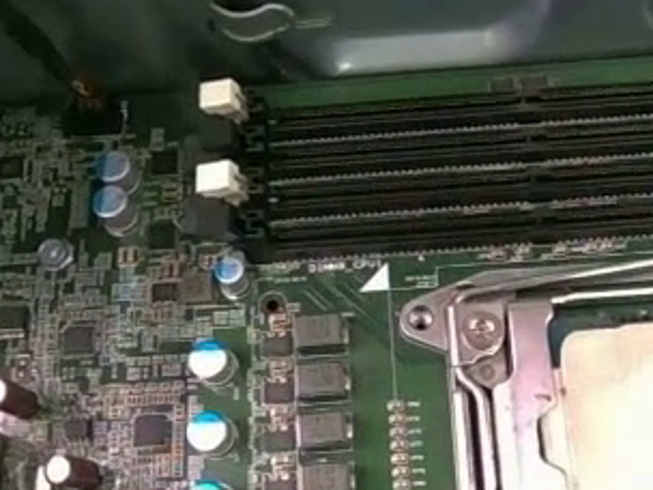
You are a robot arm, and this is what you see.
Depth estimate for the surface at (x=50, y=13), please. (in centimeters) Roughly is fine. around 19 cm
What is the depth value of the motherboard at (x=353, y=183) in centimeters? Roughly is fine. around 20 cm
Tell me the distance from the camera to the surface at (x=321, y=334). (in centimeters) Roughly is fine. around 18 cm
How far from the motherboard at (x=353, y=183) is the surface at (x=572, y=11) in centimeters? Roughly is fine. around 6 cm
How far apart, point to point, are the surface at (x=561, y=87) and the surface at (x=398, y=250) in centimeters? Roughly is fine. around 6 cm
